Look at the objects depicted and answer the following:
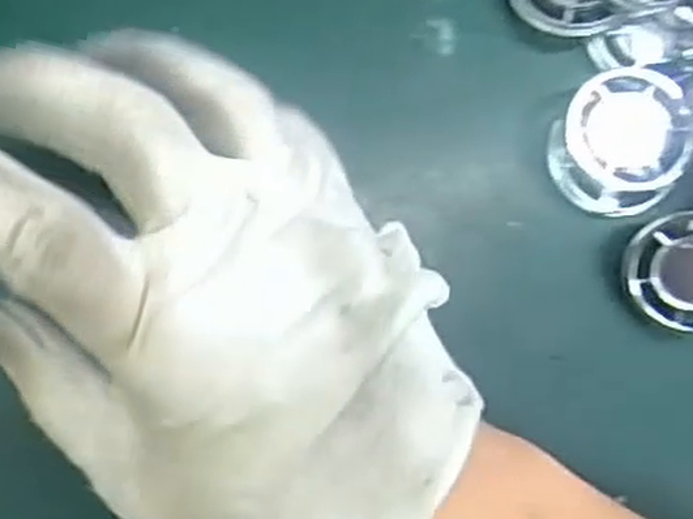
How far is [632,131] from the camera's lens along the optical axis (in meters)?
0.306

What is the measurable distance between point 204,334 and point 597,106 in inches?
6.71

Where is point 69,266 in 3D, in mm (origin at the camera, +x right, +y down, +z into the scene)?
(-56, 2, 178)

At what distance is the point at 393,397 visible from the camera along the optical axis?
0.715 ft

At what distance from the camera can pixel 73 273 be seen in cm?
17.9

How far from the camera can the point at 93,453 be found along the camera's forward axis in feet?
0.708

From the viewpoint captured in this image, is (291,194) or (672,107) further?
(672,107)

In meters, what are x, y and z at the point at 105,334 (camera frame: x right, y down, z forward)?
(-0.050, 0.016, 0.183)

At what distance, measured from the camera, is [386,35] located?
1.081 feet

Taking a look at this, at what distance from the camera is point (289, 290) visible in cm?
19.9

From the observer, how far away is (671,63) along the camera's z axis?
31.8 centimetres

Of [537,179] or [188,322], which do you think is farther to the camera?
[537,179]

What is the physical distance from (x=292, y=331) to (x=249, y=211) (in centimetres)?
2.7

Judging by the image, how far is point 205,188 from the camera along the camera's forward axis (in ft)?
0.628

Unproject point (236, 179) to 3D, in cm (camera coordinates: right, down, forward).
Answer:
(-2.4, -1.7, 19.6)

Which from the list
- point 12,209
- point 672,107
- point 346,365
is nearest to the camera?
point 12,209

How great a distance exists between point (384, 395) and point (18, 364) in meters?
0.089

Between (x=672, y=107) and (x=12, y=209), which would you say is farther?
(x=672, y=107)

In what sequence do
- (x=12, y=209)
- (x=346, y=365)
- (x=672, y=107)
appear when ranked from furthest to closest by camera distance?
(x=672, y=107)
(x=346, y=365)
(x=12, y=209)

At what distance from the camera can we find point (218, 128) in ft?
0.653

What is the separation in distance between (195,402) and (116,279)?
0.031m

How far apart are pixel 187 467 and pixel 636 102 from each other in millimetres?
189

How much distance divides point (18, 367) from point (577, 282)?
183 mm
